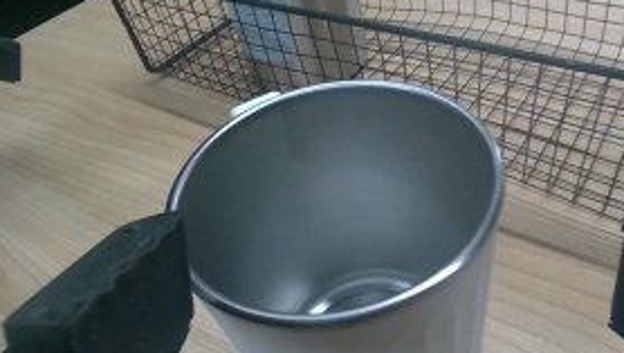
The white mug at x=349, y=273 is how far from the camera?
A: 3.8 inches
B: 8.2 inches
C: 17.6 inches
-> B
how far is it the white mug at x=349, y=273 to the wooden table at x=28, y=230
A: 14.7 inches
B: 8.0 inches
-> B
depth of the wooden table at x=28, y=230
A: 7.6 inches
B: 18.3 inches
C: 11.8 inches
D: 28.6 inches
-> C
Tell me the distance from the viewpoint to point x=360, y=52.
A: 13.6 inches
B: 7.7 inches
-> A
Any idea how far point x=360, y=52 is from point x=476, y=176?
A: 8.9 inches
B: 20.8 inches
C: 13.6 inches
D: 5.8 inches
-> A
